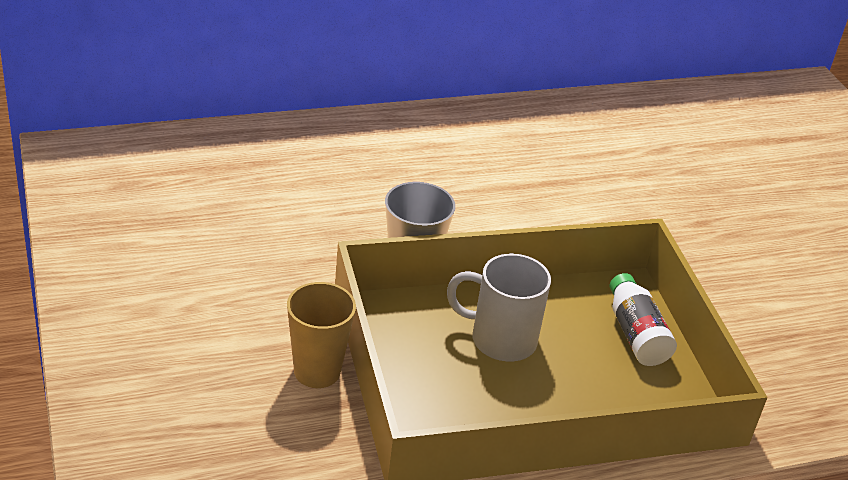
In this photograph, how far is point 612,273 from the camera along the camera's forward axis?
5.116 feet

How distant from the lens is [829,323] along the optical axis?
153.2 cm

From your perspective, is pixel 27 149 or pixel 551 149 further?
pixel 551 149

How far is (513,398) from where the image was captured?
137.7 cm

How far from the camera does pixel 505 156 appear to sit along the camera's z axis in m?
1.74

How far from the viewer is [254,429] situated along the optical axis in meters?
1.31

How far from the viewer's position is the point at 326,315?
136.9cm

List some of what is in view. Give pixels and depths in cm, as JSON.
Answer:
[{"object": "bottle", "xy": [641, 321], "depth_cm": 142.9}]

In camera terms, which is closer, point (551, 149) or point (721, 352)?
point (721, 352)

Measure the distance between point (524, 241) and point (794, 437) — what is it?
376mm

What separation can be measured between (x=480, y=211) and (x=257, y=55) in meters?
0.37

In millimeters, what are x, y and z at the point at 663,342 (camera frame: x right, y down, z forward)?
(269, 115, 1417)

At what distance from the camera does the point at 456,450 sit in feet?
4.11

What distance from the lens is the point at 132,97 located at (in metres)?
1.68

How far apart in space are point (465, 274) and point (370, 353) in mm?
161

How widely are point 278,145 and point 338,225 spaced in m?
0.18

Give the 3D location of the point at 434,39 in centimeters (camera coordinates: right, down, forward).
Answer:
(1.5, -28.0, 176.6)
